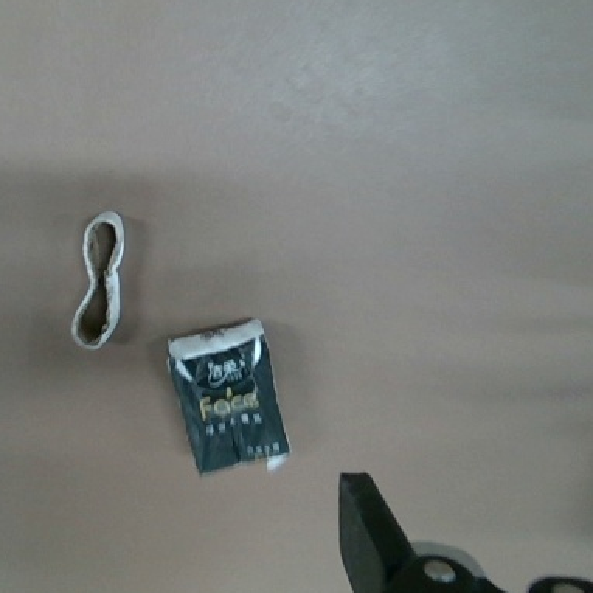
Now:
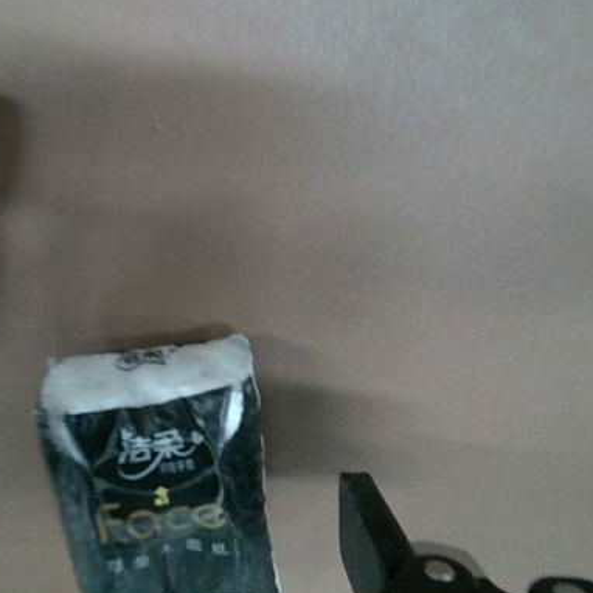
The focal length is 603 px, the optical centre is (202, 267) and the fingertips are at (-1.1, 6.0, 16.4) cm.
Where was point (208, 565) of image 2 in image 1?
[253, 429]
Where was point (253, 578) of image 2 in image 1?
[275, 434]
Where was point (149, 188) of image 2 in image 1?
[206, 254]
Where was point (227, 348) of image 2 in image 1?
[251, 325]
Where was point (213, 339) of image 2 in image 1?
[243, 323]
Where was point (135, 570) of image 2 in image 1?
[219, 432]
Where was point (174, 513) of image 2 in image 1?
[235, 399]
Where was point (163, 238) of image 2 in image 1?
[215, 277]
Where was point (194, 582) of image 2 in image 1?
[247, 439]
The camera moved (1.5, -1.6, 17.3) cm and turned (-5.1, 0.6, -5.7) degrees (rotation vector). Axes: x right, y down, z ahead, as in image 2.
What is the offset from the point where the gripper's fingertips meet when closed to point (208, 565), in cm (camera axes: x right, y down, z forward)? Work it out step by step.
In image 1: (253, 429)
Lens distortion: small
Corrected for the turn = (253, 429) rotated by (5.1, -0.6, 5.7) degrees = (232, 376)
Shift in y = 376 − 565 = -189 px
Pixels from centre = 376 − 267 = 109 px
Depth = (focal length × move down − pixels from centre × move ahead) / shift = (603 × (-1.6) − 109 × 17.3) / (-189) = (-964.8 − 1885.7) / (-189) = -2850.5 / (-189) = 15.1 cm
Right of the camera = (x − centre x) × depth / focal length = (208 − 202) × 15.1 / 603 = 0.2 cm
Down from the camera = (y − centre y) × depth / focal length = (565 − 267) × 15.1 / 603 = 7.5 cm
Offset = (right, down, depth) − fingertips = (0.2, 7.5, 15.1) − (-1.1, 6.0, 16.4) = (1.3, 1.5, -1.3) cm
Between the fingers? maybe
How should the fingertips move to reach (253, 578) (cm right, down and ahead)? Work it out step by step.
In image 1: (275, 434)
Lens distortion: small
Corrected for the turn = (275, 434) rotated by (5.1, -0.6, 5.7) degrees = (253, 383)
Shift in y = 383 − 578 = -195 px
Pixels from centre = 383 − 267 = 116 px
Depth = (focal length × move down − pixels from centre × move ahead) / shift = (603 × (-1.6) − 116 × 17.3) / (-195) = (-964.8 − 2006.8) / (-195) = -2971.6 / (-195) = 15.2 cm
Right of the camera = (x − centre x) × depth / focal length = (253 − 202) × 15.2 / 603 = 1.3 cm
Down from the camera = (y − centre y) × depth / focal length = (578 − 267) × 15.2 / 603 = 7.8 cm
Offset = (right, down, depth) − fingertips = (1.3, 7.8, 15.2) − (-1.1, 6.0, 16.4) = (2.4, 1.8, -1.2) cm
Between the fingers? no
